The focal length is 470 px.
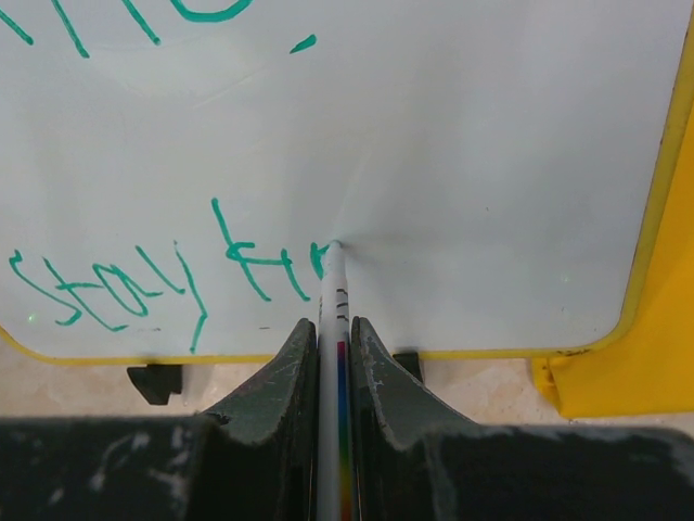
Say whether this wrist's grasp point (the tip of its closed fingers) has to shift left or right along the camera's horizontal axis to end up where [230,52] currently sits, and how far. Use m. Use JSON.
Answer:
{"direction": "left", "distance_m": 0.037}

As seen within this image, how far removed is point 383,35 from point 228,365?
227 mm

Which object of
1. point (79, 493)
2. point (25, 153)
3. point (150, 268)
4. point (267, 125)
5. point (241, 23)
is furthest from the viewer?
point (150, 268)

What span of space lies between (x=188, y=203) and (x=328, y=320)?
10.2 centimetres

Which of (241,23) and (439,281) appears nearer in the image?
(241,23)

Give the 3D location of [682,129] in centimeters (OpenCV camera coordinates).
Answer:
(11.0, -4.3, 15.1)

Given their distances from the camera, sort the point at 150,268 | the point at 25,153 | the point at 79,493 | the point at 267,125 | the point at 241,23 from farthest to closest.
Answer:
the point at 150,268 > the point at 25,153 > the point at 267,125 > the point at 241,23 > the point at 79,493

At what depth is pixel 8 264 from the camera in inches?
9.82

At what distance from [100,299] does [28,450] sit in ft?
0.833

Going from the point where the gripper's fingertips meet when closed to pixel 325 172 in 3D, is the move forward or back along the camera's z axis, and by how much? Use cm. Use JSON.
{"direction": "forward", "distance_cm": 3.5}

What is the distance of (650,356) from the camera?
0.219 metres

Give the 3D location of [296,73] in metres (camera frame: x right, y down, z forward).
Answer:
(-0.017, -0.064, 0.160)

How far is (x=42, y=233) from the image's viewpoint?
0.231 meters

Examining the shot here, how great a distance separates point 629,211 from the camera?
0.175 metres

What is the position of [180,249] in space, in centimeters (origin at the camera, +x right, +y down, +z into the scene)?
(-8.0, -0.5, 22.4)

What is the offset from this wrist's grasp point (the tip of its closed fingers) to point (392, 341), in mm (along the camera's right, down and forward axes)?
(26, 21, 96)

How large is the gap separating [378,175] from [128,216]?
0.387ft

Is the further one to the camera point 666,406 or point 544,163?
point 666,406

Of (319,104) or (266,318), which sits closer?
(319,104)

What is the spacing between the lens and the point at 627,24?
135 mm

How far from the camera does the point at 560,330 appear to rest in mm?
222

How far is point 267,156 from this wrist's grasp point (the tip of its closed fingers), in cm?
7.6

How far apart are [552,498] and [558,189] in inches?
6.43

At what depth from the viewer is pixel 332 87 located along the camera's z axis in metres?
0.161

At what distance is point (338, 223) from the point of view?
0.200 meters

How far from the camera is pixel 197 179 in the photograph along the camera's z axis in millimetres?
196
